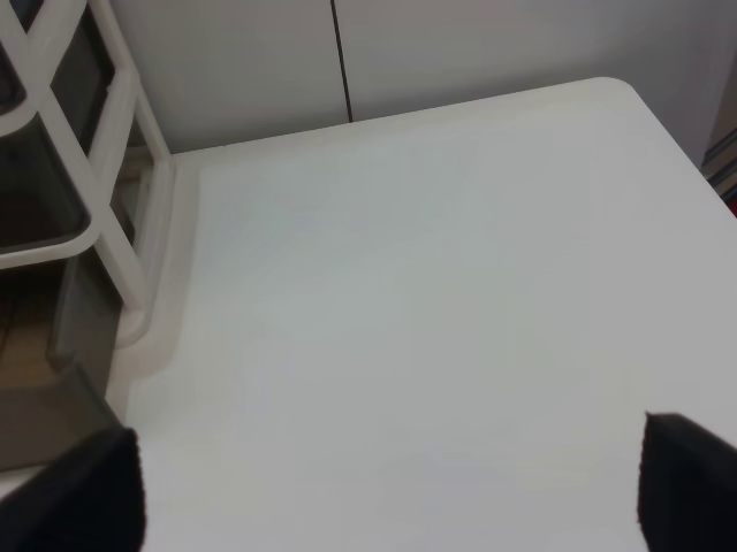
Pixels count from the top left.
Operator: Camera distance of point (229, 254)? I need it in cm. Round it.
Robot: 55cm
Operator: Which is the more distant of point (183, 332) and point (378, 179)?
Robot: point (378, 179)
Operator: For point (375, 94) and point (187, 422), whose distance to the camera is larger?
Robot: point (375, 94)
Operator: So how far away from us is point (669, 451) in this picture? I need it in cm. Round it.
Robot: 11cm
Operator: Looking at this photo, what's the depth of point (352, 82)? I need it in cm. Round it.
Robot: 67cm
